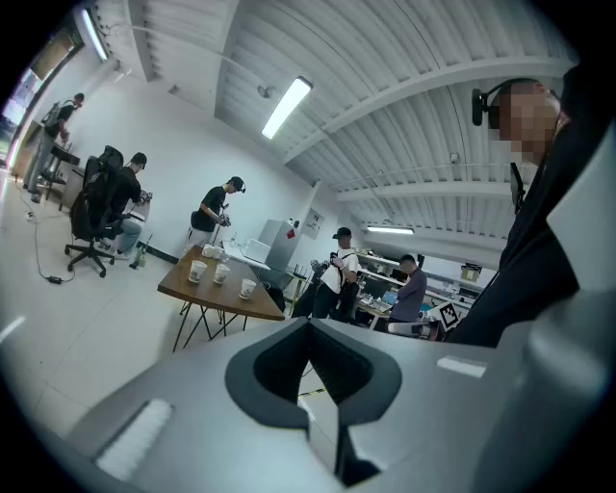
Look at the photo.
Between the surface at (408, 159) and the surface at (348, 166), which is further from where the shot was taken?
the surface at (348, 166)
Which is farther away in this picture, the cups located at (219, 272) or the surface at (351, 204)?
the surface at (351, 204)
